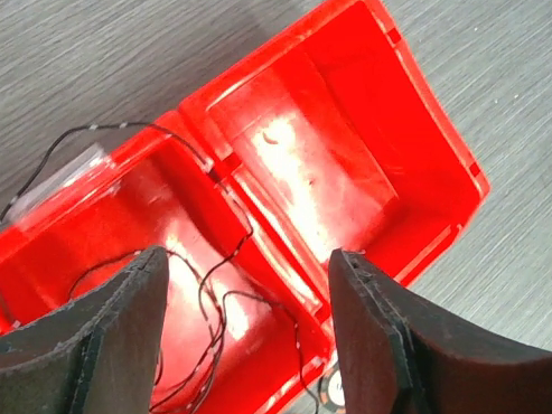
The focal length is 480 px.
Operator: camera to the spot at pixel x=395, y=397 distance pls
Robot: about 80 mm
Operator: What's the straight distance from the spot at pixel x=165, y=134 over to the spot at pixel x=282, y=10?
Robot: about 147 mm
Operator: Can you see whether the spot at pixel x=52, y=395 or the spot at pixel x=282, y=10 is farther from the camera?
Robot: the spot at pixel x=282, y=10
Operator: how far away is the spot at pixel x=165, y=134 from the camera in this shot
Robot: about 210 mm
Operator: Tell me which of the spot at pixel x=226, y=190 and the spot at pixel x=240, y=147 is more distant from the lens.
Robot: the spot at pixel x=240, y=147
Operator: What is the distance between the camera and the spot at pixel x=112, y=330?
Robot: about 86 mm
